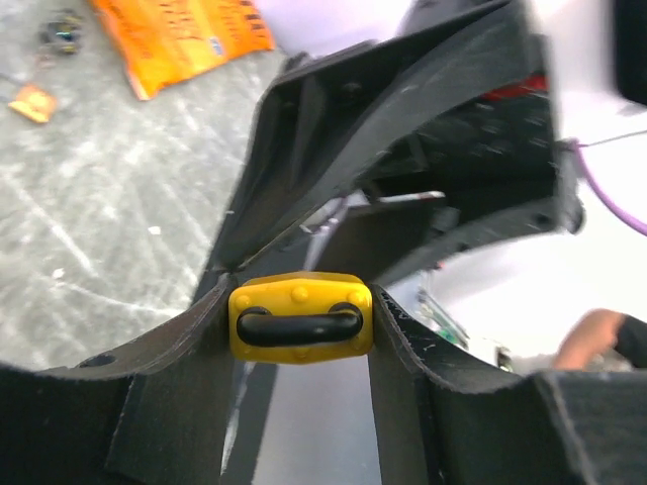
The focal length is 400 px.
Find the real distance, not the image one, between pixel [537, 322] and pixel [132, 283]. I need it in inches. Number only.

44.7

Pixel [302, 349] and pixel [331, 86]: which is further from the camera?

pixel [331, 86]

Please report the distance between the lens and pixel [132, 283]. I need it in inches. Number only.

15.9

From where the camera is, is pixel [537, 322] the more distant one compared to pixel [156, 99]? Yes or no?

yes

